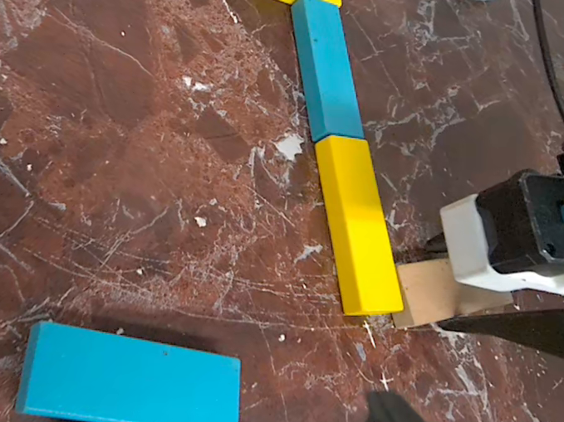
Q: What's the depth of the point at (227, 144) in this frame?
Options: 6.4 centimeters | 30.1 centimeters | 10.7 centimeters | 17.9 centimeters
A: 30.1 centimeters
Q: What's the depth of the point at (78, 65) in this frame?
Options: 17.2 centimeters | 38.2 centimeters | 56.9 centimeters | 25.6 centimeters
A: 25.6 centimeters
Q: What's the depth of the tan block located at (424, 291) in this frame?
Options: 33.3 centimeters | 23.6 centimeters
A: 33.3 centimeters
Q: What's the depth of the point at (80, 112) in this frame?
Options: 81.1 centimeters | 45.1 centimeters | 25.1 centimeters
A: 25.1 centimeters
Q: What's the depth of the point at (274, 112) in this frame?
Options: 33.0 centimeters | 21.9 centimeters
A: 33.0 centimeters
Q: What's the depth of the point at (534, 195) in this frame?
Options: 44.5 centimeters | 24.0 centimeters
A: 24.0 centimeters
